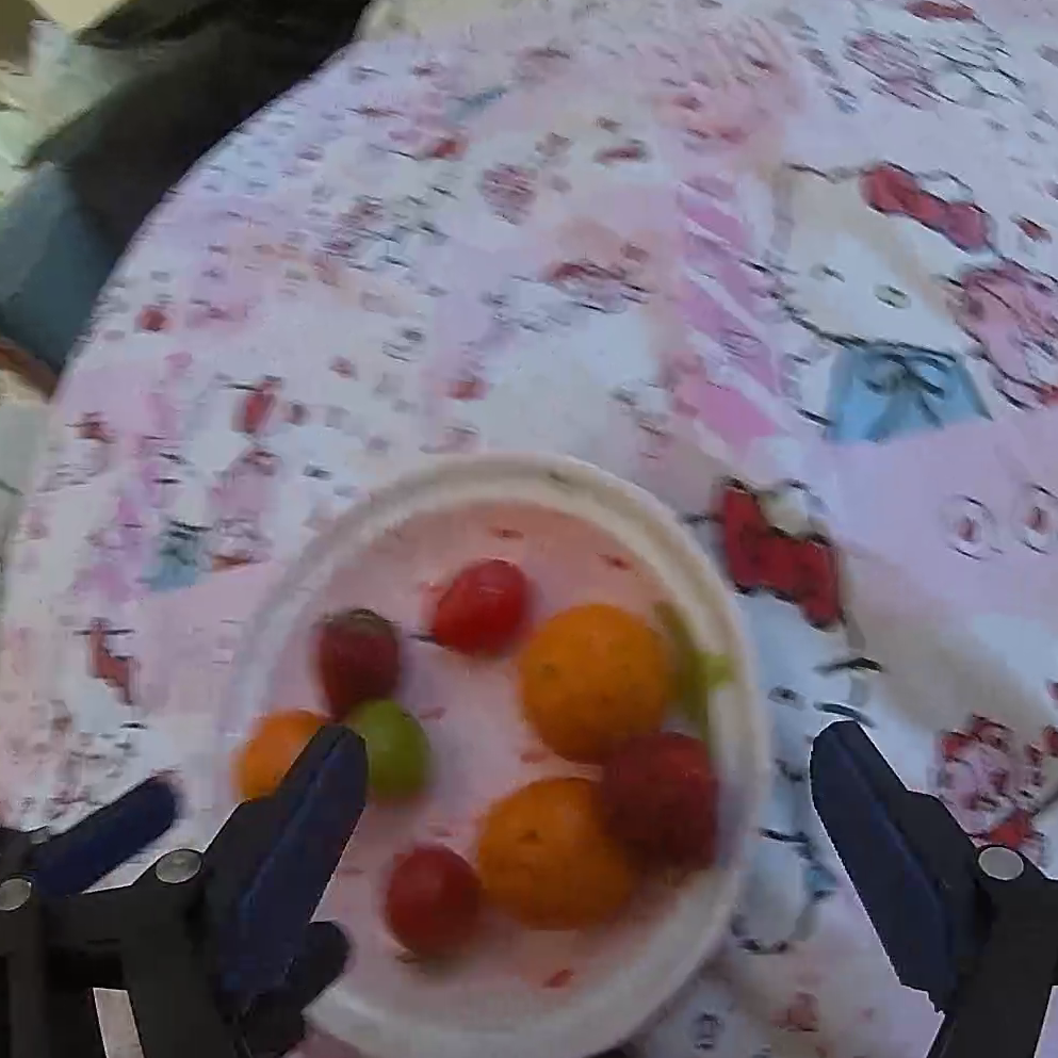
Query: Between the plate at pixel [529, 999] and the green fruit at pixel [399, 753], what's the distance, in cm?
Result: 8.4 cm
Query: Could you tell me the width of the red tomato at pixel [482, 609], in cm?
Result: Just about 2.8 cm.
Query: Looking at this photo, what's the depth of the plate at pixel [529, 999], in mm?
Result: Estimated at 154 mm.
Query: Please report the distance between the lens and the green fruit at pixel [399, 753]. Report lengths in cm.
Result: I'd say 19.0 cm.
